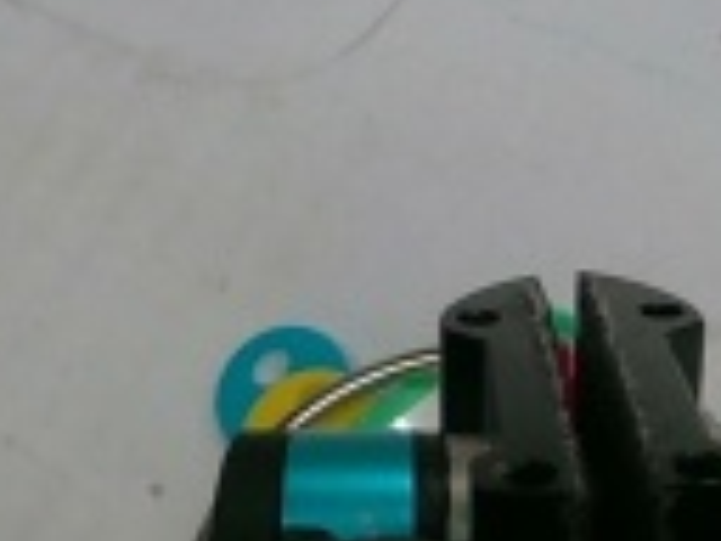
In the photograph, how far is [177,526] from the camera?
0.596 feet

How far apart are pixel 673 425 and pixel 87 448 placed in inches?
4.96

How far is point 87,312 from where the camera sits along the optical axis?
0.670 ft

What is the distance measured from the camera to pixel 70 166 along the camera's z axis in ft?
0.723

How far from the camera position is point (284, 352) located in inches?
7.51

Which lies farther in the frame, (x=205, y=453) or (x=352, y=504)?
(x=205, y=453)

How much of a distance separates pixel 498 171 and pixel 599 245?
22mm

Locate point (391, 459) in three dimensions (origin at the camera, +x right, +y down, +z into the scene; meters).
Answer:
(0.002, 0.014, 0.087)

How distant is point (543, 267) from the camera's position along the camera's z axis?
0.191 m

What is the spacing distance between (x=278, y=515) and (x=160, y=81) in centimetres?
15.3

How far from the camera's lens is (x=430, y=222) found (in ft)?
0.653

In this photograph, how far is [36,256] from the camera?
0.696 feet

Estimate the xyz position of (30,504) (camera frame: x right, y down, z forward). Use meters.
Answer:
(-0.050, 0.036, 0.189)

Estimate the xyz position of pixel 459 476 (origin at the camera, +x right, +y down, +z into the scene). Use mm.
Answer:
(7, 15, 86)

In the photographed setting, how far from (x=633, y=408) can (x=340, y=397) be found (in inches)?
3.52

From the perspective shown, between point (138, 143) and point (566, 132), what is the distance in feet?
0.246

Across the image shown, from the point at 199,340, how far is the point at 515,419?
0.372ft

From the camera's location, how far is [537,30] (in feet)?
0.702

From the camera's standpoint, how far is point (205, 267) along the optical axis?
0.204 metres
